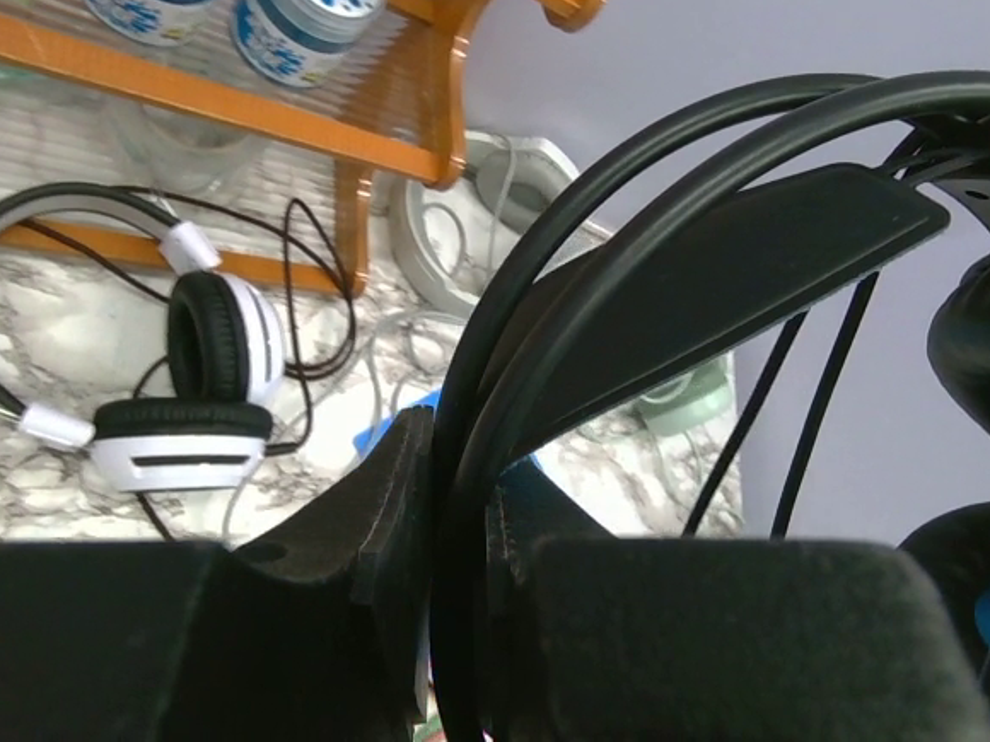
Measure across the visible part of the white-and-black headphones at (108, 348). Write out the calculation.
Real size ≈ 15.5 cm
Edge pixels: (50, 446), (185, 220)
Size in the image = sqrt((185 - 50)^2 + (446 - 220)^2) = 263 px
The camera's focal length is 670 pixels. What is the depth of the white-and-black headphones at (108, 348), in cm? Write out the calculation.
Depth = focal length * real size / size in the image = 670 * 15.5 / 263 = 39.5 cm
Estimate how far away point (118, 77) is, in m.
0.333
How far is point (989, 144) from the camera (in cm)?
11.8
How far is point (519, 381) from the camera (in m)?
0.097
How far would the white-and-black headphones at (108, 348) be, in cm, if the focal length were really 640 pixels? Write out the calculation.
Depth = focal length * real size / size in the image = 640 * 15.5 / 263 = 37.7 cm
